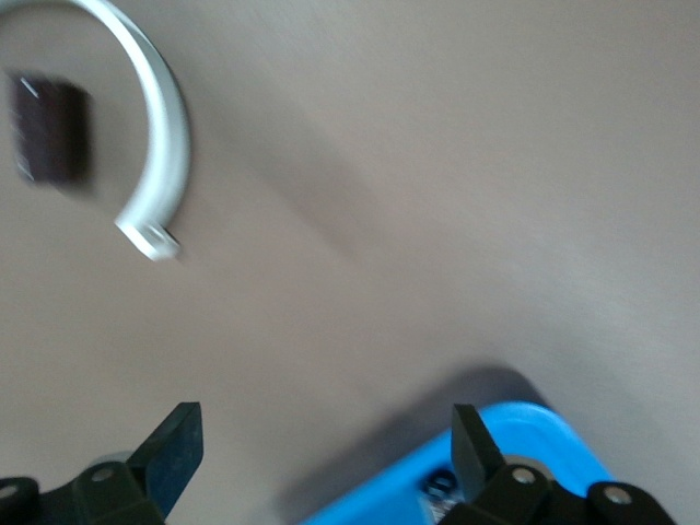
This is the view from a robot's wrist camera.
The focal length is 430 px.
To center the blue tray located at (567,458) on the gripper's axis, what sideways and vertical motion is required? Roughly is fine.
Right: 15 centimetres; down: 7 centimetres
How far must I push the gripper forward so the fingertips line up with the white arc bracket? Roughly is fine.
Approximately 10 centimetres
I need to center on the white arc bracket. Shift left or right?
Left
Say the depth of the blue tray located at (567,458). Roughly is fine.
Approximately 28 centimetres
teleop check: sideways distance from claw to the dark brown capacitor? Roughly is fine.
Left: 17 centimetres
